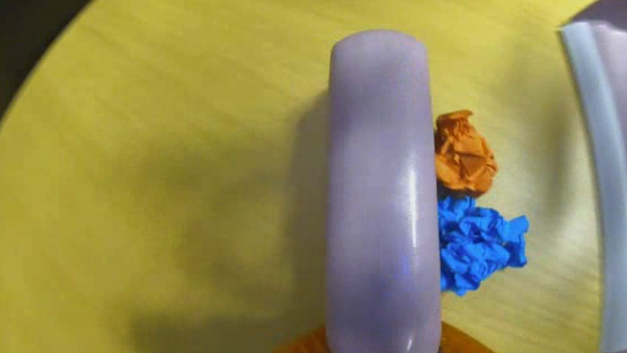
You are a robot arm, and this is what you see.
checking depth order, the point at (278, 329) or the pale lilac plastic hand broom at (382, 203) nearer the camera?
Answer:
The pale lilac plastic hand broom at (382, 203).
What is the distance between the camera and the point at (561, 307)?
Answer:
136 millimeters.
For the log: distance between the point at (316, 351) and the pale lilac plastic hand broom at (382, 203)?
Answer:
66 millimeters.
